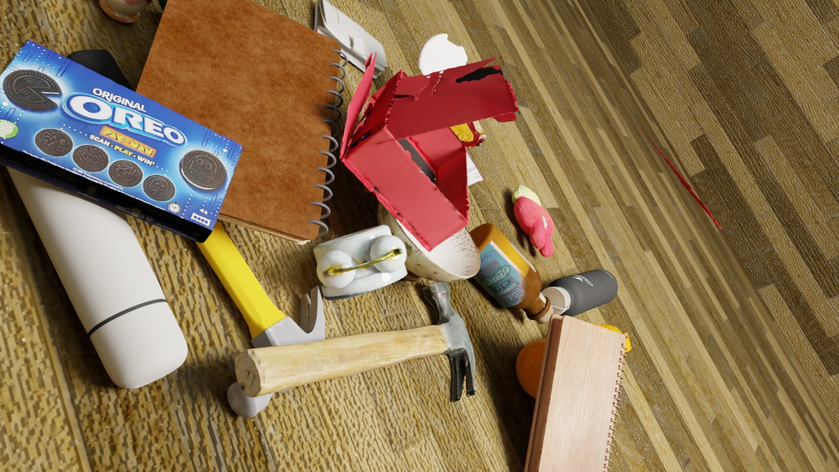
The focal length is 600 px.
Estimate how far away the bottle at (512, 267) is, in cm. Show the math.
Edges: (470, 232), (549, 318)
Physical size parallel to the image plane: about 15.5 cm
Apparent size = sqrt((549 - 470)^2 + (318 - 232)^2) = 117 px
Distance from the camera = focal length * physical size / apparent size = 600 * 15.5 / 117 = 79.5 cm
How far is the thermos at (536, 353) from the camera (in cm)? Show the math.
Edges: (520, 385), (626, 334)
Physical size parallel to the image plane: about 16.2 cm
Apparent size = sqrt((626 - 520)^2 + (385 - 334)^2) = 118 px
Distance from the camera = focal length * physical size / apparent size = 600 * 16.2 / 118 = 82.4 cm
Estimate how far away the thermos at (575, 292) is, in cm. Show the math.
Edges: (550, 305), (616, 279)
Physical size parallel to the image plane: about 11.1 cm
Apparent size = sqrt((616 - 550)^2 + (305 - 279)^2) = 71 px
Distance from the camera = focal length * physical size / apparent size = 600 * 11.1 / 71 = 93.8 cm
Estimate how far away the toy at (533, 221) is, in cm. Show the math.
Edges: (513, 190), (553, 252)
Physical size parallel to the image plane: about 12.0 cm
Apparent size = sqrt((553 - 513)^2 + (252 - 190)^2) = 74 px
Distance from the camera = focal length * physical size / apparent size = 600 * 12.0 / 74 = 97.3 cm
